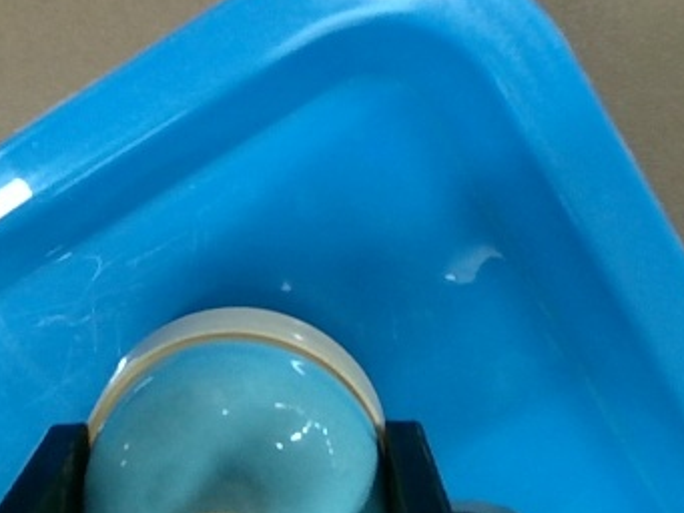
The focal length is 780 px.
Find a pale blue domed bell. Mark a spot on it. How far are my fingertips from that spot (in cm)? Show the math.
Where the fingertips would meet: pixel (234, 455), depth ≈ 16.4 cm
Pale blue domed bell: pixel (241, 441), depth ≈ 13.2 cm
Forward = object depth - fingertip depth = 13.2 - 16.4 = -3.2 cm
Right of the fingertips ≈ 0.3 cm
Down from the fingertips ≈ -1.4 cm
Straight-line distance = √(forward² + right² + down²) = √((-3.2)² + 0.3² + (-1.4)²) = 3.5 cm
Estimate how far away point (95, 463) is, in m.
0.14
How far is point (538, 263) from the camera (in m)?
0.16
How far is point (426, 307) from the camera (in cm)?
17.0
